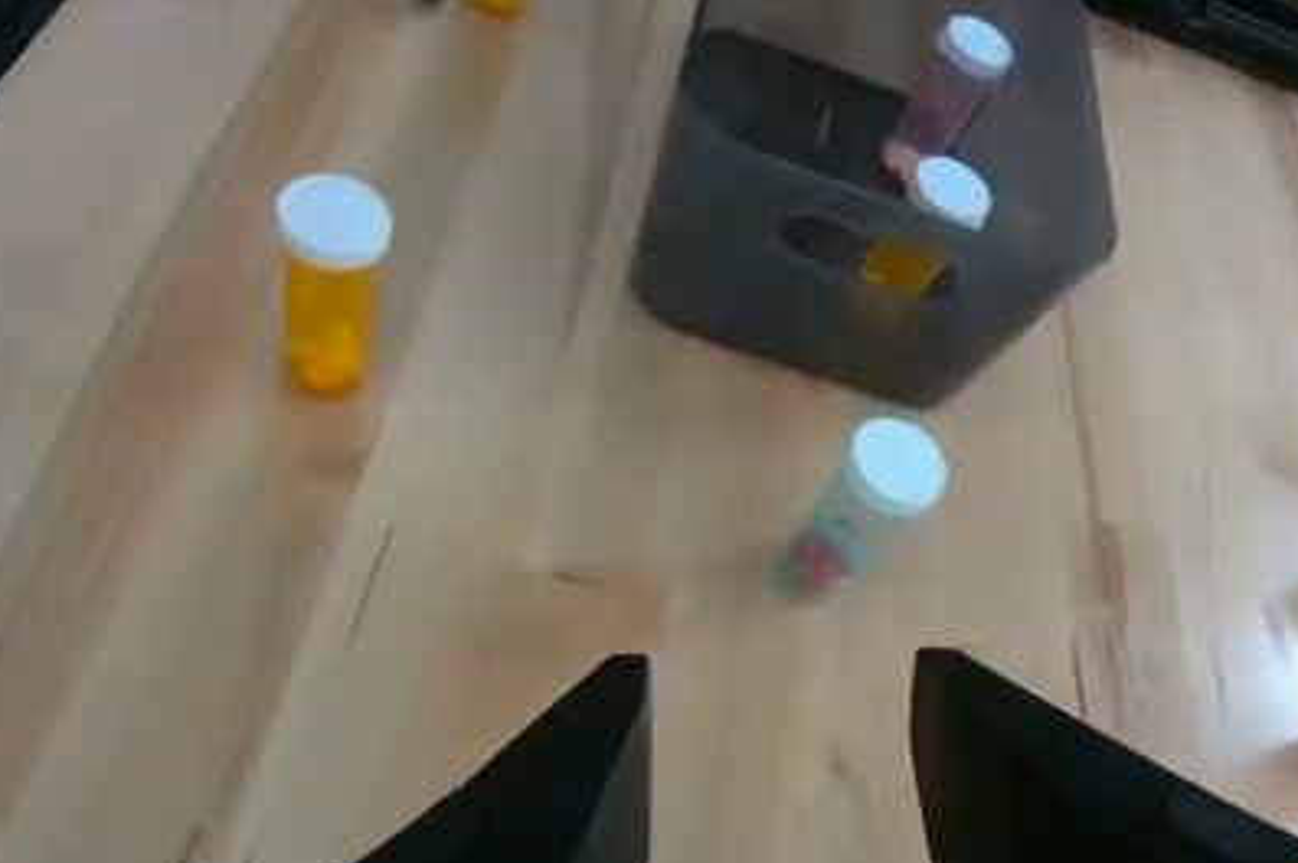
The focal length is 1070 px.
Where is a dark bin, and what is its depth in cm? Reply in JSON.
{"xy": [769, 204], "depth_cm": 30.0}
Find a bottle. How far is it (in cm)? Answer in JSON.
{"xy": [328, 207], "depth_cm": 25.3}
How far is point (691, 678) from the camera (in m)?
0.287
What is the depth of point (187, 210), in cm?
31.5
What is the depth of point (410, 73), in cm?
37.8
